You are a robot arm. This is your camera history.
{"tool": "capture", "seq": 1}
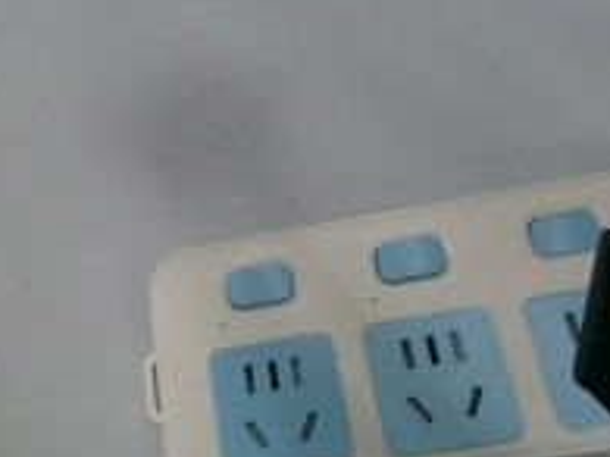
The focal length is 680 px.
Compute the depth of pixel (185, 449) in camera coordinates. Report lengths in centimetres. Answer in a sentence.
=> Pixel (185, 449) is at a depth of 17.9 centimeters.
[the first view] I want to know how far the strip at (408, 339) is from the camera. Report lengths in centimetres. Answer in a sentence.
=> The strip at (408, 339) sits 18.7 centimeters from the camera.
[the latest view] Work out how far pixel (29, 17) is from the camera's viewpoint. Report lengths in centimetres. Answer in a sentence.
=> Pixel (29, 17) has a depth from the camera of 26.4 centimeters.
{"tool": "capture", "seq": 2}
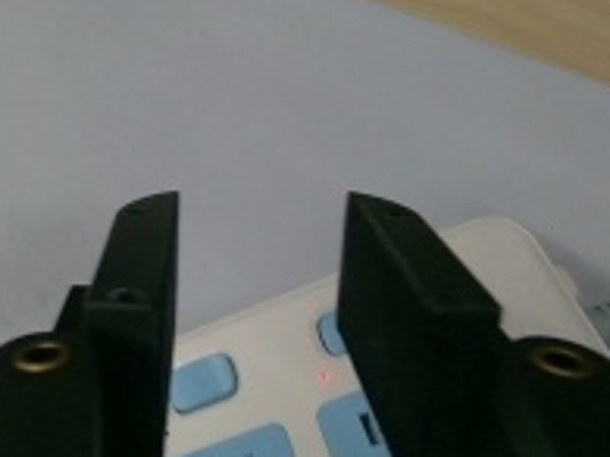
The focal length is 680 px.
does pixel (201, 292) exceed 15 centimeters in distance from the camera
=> yep
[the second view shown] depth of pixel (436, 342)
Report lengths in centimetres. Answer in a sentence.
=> Pixel (436, 342) is at a depth of 7.6 centimeters.
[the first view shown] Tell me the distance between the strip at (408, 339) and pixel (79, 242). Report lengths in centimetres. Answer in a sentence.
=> The distance from the strip at (408, 339) to pixel (79, 242) is 11.6 centimeters.
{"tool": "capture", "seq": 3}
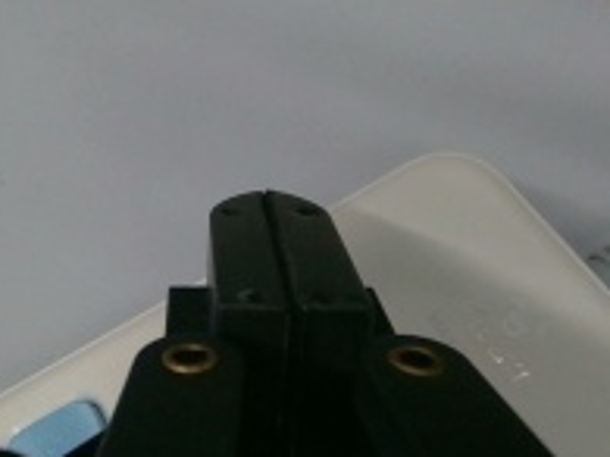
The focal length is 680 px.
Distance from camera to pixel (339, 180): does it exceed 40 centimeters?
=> nope
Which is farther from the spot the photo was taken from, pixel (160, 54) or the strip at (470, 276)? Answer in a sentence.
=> Checking pixel (160, 54) against the strip at (470, 276), the farther from the camera turns out to be pixel (160, 54).
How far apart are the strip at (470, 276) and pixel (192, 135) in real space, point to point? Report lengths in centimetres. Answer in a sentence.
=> distance from the strip at (470, 276) to pixel (192, 135) is roughly 8.4 centimeters
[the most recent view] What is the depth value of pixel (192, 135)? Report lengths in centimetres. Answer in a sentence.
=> Pixel (192, 135) lies at roughly 17.4 centimeters from the camera.
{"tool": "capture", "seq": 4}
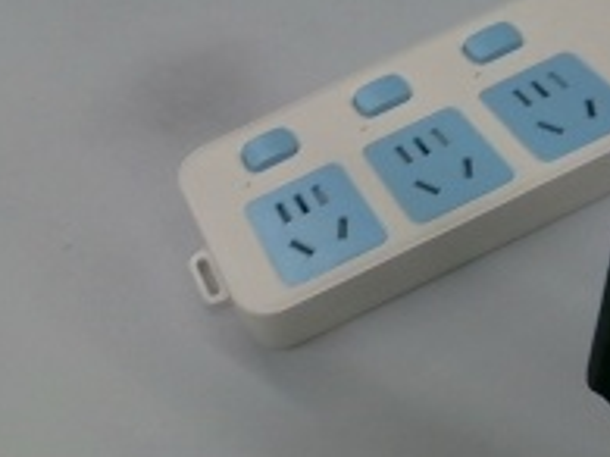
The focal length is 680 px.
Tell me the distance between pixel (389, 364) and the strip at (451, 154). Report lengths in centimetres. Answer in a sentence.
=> The distance from pixel (389, 364) to the strip at (451, 154) is 6.7 centimeters.
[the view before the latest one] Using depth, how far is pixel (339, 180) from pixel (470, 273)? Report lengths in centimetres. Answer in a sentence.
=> The real-world distance between pixel (339, 180) and pixel (470, 273) is approximately 5.0 centimeters.
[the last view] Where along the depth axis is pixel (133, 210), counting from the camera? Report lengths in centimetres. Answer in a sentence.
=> The z-distance from the camera to pixel (133, 210) is 25.8 centimeters.
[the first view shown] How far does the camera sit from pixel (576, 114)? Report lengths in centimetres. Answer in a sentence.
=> Pixel (576, 114) is at a depth of 23.9 centimeters.
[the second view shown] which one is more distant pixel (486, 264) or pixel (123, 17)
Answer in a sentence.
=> Of pixel (486, 264) and pixel (123, 17), the camera is farther from pixel (123, 17).
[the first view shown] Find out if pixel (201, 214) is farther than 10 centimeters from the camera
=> yep
